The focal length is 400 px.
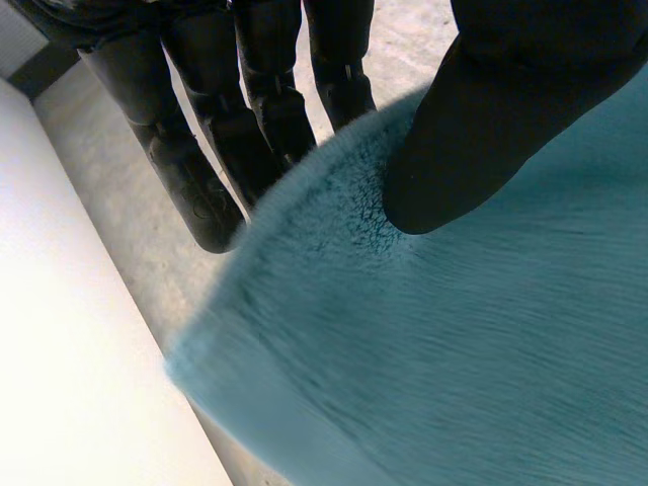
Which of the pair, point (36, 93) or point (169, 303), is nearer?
point (169, 303)

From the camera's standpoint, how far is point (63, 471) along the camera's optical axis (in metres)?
0.364

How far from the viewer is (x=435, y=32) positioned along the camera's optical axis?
722 millimetres

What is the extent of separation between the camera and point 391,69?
72.9cm

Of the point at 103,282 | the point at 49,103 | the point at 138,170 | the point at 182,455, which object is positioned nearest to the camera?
the point at 182,455

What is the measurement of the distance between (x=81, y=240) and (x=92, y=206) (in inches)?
6.08

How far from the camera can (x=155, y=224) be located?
77.9 centimetres

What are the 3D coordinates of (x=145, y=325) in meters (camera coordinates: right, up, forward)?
(-0.308, -0.136, 0.679)

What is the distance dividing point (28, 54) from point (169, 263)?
2.805ft

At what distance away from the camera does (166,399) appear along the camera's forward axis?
0.563 m

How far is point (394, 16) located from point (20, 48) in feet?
3.315

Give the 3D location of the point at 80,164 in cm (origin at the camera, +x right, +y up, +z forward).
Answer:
(-58.4, 19.6, 94.1)

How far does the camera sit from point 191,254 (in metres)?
0.725

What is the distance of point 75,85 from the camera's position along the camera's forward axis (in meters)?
1.089

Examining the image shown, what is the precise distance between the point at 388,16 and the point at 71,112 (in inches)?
33.38

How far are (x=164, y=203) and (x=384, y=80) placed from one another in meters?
0.490

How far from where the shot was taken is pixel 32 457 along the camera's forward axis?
0.353 meters

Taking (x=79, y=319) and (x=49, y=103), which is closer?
(x=79, y=319)

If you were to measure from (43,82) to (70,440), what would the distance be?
1139mm

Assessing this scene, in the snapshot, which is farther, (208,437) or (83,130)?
(83,130)

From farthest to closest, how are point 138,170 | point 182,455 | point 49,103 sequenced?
point 49,103 > point 138,170 > point 182,455

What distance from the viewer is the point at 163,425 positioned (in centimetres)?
51.4

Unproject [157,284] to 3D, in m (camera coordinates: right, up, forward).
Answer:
(-0.305, -0.069, 0.722)
